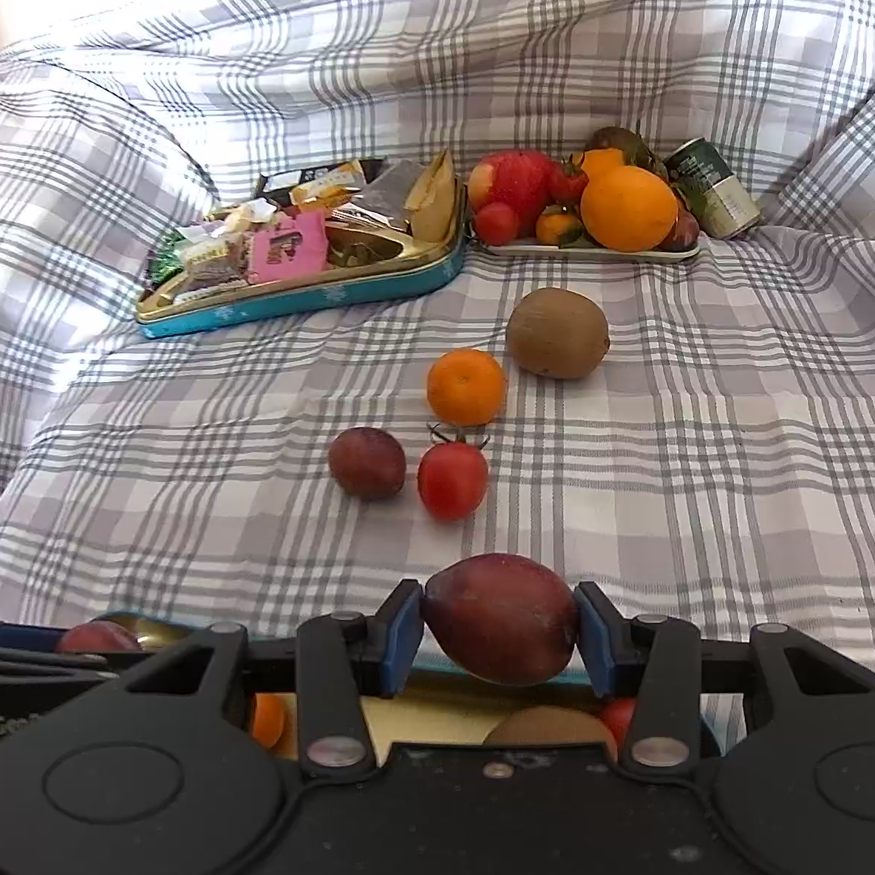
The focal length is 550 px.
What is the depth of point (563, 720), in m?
0.177
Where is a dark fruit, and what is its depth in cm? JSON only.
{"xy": [502, 615], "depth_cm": 12.1}
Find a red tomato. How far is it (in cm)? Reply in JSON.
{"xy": [452, 472], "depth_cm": 25.2}
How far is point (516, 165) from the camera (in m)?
0.393
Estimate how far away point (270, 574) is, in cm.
25.3
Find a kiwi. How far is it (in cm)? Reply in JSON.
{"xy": [555, 335], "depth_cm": 30.0}
